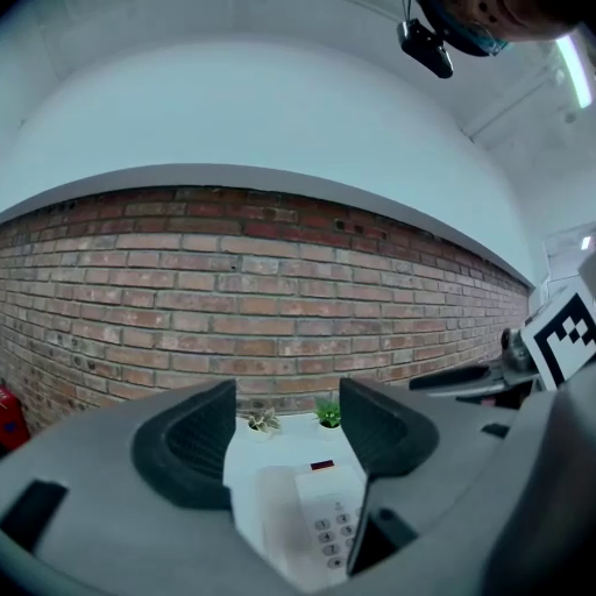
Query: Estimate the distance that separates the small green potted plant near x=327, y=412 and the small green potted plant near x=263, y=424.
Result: approximately 151 mm
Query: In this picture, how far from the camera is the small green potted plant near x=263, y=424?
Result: approximately 336 mm
